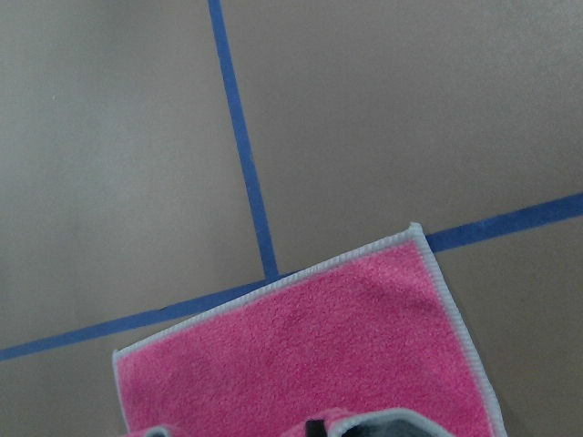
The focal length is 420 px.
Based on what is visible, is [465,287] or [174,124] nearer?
[465,287]

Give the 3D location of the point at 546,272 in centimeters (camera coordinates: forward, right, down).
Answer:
(19.7, 11.9, 2.6)

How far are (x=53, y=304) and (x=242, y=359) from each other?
19.5 centimetres

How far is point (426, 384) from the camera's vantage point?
0.700 ft

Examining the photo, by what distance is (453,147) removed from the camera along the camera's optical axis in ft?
0.73

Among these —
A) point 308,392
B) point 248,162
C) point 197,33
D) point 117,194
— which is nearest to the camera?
point 308,392

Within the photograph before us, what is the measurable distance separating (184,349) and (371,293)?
137 mm

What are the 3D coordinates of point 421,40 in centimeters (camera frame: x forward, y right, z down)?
(23.5, 7.3, -9.9)

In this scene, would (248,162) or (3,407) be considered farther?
(3,407)

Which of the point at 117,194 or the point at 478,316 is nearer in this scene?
the point at 478,316

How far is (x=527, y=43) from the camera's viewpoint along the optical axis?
0.690 feet

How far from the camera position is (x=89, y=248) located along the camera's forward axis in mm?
342

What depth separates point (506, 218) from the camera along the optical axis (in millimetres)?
207

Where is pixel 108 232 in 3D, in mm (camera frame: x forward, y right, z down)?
(334, -145, 12)

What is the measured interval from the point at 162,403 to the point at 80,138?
0.23 m

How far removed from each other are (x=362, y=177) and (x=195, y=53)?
6.48 inches

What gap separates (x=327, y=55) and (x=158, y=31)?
15.2cm

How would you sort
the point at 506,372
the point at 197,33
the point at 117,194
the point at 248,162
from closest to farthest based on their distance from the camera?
the point at 506,372
the point at 248,162
the point at 197,33
the point at 117,194

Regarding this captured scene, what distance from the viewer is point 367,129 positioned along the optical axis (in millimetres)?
244

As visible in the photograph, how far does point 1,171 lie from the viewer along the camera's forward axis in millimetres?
412

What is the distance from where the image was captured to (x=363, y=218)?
240mm

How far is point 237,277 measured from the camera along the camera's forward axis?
27.5cm

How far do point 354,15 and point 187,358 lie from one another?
0.24m
